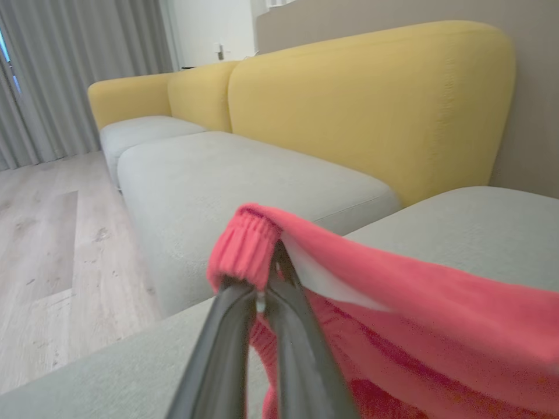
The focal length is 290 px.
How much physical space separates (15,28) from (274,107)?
289.4 cm

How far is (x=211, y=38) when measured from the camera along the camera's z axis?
214.6 cm

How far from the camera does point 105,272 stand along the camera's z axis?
0.998 meters

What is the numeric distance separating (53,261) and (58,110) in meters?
2.383

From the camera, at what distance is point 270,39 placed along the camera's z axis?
155.0 cm

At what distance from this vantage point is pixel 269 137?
4.016ft

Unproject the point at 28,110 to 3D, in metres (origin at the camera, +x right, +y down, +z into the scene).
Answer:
(-2.419, -0.961, 2.546)

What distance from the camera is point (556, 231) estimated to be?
0.406 meters

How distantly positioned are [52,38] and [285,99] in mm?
2842

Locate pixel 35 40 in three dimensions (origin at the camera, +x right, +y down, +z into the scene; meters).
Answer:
(-2.242, -1.568, 2.431)

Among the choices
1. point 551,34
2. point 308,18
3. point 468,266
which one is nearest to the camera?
point 468,266

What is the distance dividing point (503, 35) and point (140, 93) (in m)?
2.376

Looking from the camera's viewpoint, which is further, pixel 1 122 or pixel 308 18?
pixel 1 122

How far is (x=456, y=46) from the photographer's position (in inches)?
24.01

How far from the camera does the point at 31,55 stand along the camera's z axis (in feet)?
8.031

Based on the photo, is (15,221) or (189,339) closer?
(189,339)

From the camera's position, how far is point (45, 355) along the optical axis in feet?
2.225
